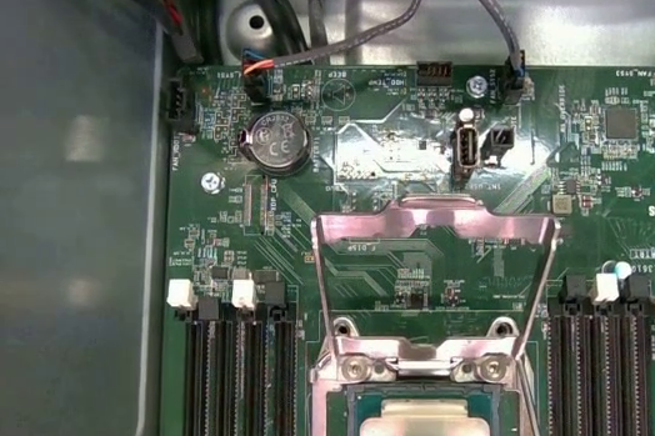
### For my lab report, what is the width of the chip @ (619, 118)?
1.2 centimeters.

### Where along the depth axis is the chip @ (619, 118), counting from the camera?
17.7 centimeters.

